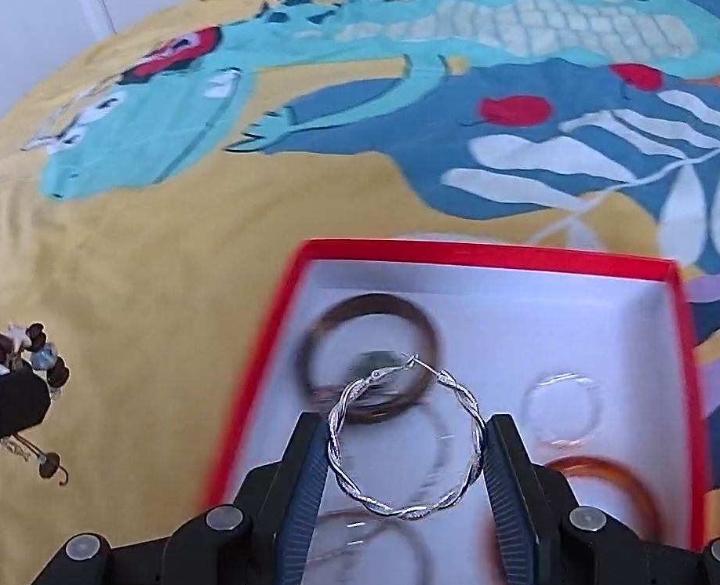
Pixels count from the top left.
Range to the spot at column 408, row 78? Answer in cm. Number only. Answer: 43.8
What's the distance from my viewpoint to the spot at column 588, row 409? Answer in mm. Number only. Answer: 209
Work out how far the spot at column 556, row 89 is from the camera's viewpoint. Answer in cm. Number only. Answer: 37.9
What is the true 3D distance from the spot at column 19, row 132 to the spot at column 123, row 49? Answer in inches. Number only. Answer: 11.9
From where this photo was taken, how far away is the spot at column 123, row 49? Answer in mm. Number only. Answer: 871
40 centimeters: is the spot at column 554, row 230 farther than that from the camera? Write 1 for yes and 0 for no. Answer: 0
